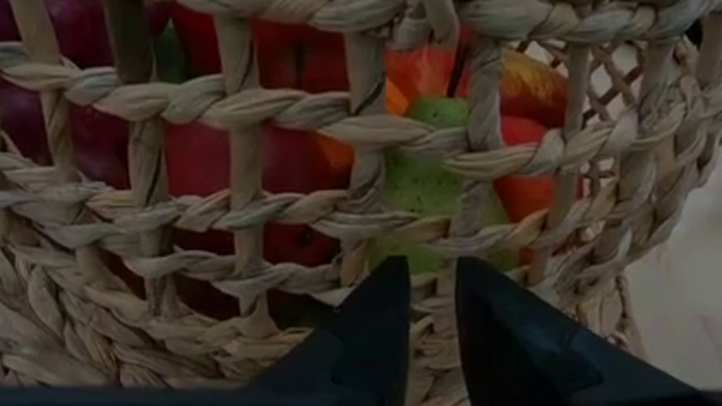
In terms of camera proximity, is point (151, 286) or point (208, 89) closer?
point (208, 89)

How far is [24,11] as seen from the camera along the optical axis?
0.088m

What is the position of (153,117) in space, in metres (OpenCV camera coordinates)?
(-0.034, -0.014, 0.092)

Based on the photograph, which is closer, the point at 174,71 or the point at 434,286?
the point at 174,71

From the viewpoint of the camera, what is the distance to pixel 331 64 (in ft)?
0.306

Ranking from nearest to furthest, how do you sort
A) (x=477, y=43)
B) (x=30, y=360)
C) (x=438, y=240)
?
(x=477, y=43) < (x=438, y=240) < (x=30, y=360)

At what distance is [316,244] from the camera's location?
0.111m

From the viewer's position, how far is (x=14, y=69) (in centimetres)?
9.5

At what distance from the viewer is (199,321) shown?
0.122 metres

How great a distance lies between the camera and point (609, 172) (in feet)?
0.364

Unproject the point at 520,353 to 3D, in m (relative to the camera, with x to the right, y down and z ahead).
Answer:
(0.020, 0.019, 0.069)

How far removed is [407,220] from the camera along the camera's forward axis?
10.0 cm

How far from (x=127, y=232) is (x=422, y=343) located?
67 millimetres

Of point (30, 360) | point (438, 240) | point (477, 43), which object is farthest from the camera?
point (30, 360)

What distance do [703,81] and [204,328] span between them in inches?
4.53

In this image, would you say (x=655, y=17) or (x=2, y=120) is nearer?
(x=655, y=17)

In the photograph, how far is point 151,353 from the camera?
140 millimetres

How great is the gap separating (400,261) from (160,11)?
0.058 metres

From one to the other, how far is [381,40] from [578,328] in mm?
49

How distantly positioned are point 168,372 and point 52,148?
0.065 metres

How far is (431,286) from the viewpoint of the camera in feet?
0.380

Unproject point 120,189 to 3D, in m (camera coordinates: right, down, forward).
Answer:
(-0.047, -0.003, 0.110)

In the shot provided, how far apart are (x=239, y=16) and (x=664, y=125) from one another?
7.7 cm
